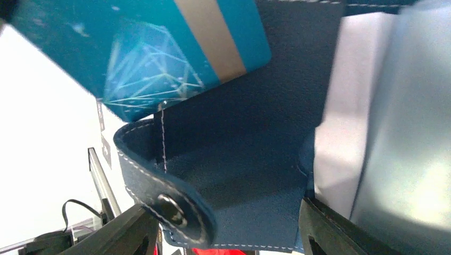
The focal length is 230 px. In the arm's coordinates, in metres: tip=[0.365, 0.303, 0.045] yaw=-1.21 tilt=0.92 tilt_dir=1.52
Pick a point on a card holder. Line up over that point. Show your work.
Card holder: pixel (216, 175)
Spot straight below the gripper: (247, 204)
Offset right in the picture ≈ -0.011 m
Offset up in the picture ≈ 0.013 m
Picture right, in the arm's axes = (cos(yaw), sin(yaw)) = (cos(-1.21), sin(-1.21)) = (0.353, -0.936)
Picture up, in the arm's axes = (-sin(yaw), cos(yaw)) = (0.936, 0.353)
Move = offset right × picture right + offset up × picture up = -0.011 × (0.353, -0.936) + 0.013 × (0.936, 0.353) = (0.008, 0.015) m
New position = tip + move = (0.365, 0.303) + (0.008, 0.015) = (0.373, 0.318) m
Distance to move = √(0.008² + 0.015²) = 0.017 m
Lined up before moving (within 0.02 m)? 0.017 < 0.02, so yes
